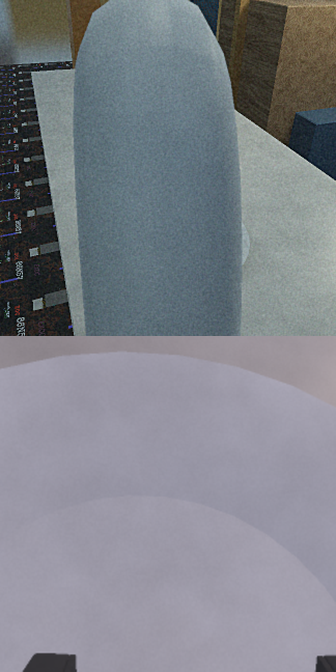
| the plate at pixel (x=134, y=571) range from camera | 13.8 centimeters. |
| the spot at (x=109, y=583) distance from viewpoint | 13.6 centimeters. |
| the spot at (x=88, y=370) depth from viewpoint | 15.5 centimeters. |
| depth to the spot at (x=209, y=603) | 13.7 centimeters. |
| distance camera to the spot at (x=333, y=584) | 14.4 centimeters. |
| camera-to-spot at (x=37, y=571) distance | 13.4 centimeters. |
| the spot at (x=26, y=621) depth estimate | 12.8 centimeters. |
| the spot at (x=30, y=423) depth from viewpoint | 14.7 centimeters. |
